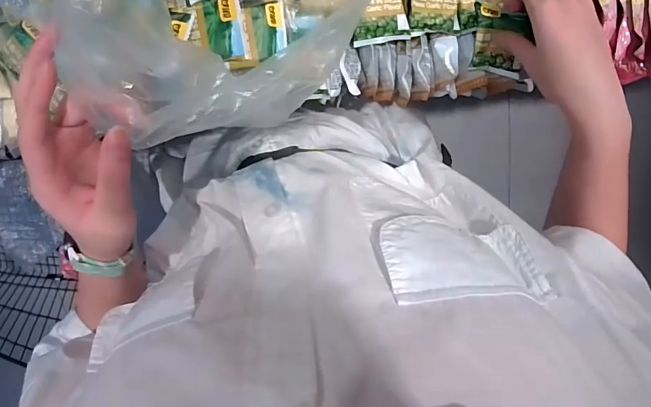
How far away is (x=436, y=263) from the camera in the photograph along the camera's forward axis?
0.781 ft

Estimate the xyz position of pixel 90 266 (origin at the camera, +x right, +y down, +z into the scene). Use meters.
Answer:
(-0.165, 0.048, 0.274)

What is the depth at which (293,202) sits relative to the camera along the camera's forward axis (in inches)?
12.18

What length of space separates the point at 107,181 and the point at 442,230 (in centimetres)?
20.0

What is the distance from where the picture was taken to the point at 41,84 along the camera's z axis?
0.17 meters

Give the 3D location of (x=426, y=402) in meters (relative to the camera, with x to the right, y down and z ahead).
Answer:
(0.047, 0.091, 0.180)

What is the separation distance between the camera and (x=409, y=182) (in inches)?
14.36

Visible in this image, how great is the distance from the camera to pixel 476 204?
1.037 ft

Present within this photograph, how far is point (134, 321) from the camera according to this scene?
24.8 cm

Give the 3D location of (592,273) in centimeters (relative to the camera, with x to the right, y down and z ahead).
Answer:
(20.1, 5.6, 27.9)

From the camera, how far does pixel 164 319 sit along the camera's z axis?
0.23 meters

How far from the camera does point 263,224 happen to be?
0.30 m

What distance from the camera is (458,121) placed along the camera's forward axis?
4.430ft
